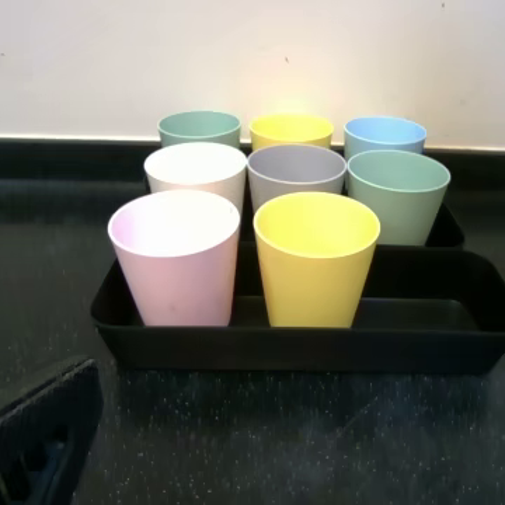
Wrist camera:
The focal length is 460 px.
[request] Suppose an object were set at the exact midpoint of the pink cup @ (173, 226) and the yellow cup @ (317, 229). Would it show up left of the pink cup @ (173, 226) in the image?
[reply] no
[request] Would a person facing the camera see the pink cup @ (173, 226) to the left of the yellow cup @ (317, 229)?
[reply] no
